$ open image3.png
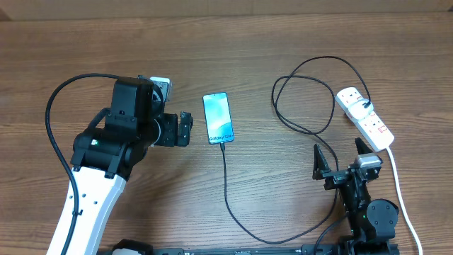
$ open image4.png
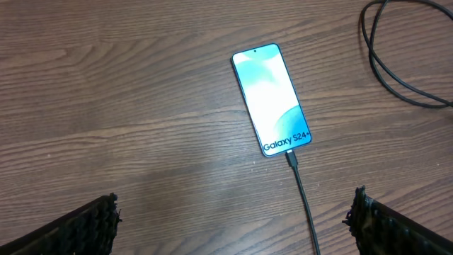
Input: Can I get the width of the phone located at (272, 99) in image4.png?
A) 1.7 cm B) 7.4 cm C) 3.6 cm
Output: B
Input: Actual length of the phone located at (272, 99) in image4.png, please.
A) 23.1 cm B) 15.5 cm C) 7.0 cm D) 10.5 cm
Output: B
